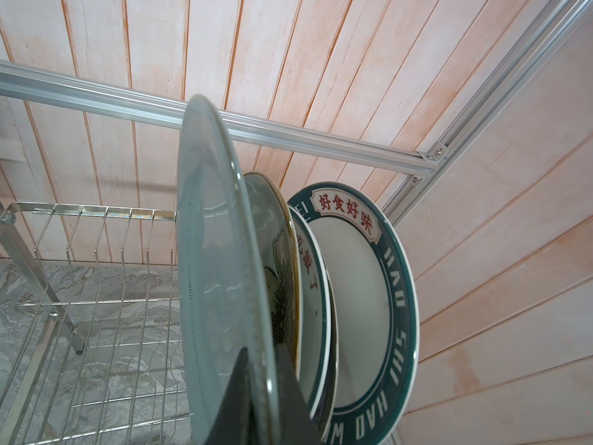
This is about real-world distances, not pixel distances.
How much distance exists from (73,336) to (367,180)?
0.62 meters

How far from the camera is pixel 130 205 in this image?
0.46 metres

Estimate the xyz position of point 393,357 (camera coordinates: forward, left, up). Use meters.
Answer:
(0.169, -0.059, -0.080)

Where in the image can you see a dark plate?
(277, 246)

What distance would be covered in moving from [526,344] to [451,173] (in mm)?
284

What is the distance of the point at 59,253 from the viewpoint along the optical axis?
48.1 cm

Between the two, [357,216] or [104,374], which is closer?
[357,216]

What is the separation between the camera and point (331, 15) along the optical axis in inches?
13.66

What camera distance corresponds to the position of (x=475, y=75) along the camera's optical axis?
0.46 meters

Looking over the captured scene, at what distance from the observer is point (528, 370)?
0.42 m

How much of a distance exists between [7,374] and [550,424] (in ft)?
2.67

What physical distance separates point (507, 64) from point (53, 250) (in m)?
0.90

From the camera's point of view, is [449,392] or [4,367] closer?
[4,367]

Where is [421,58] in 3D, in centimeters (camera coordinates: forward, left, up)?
(41.5, -19.0, 23.9)

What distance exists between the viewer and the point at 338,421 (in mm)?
180

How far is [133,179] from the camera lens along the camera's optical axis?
1.401ft

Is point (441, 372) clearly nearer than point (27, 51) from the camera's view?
No

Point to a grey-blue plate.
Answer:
(215,270)

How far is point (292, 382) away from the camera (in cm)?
7.4
